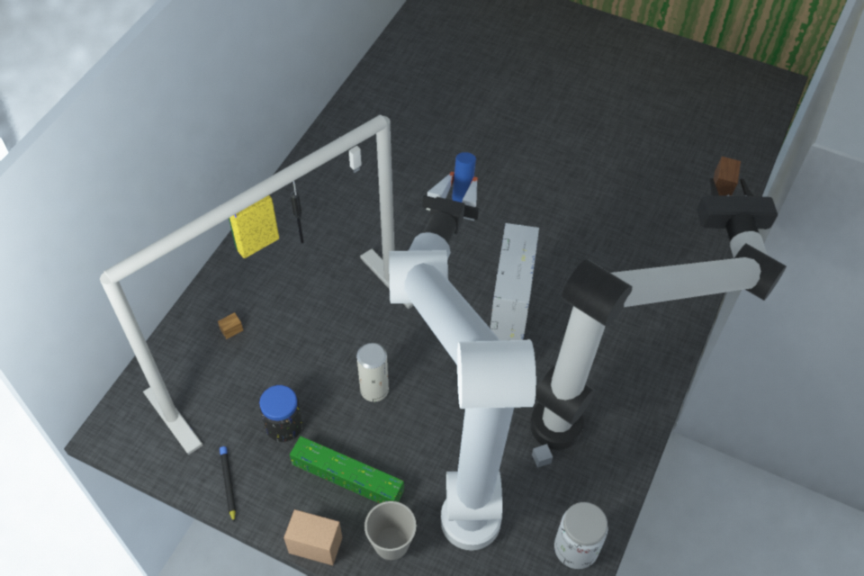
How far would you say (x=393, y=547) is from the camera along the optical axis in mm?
1684

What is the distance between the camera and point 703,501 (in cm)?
253.5

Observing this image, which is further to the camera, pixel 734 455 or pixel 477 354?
pixel 734 455

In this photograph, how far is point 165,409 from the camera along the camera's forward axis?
176.1cm

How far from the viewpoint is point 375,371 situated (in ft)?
5.732

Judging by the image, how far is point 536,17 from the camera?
2.455 m

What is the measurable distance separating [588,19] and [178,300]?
1.232 meters

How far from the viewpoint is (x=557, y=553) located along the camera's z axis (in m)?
1.670

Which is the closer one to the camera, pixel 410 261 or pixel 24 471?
pixel 410 261

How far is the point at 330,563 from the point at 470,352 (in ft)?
2.252

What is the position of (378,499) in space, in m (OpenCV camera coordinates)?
(-0.094, 0.370, 1.721)

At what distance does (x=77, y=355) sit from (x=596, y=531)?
36.69 inches

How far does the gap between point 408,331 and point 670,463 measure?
101.8cm

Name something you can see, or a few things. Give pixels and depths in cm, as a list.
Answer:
- block (230, 326): 190.2 cm
- jar (281, 413): 171.9 cm

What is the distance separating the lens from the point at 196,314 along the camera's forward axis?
1.951m

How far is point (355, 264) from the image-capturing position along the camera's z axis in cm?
202.4

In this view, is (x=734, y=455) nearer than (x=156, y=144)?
No

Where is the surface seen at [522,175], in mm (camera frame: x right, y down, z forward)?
(199, -248, 2164)
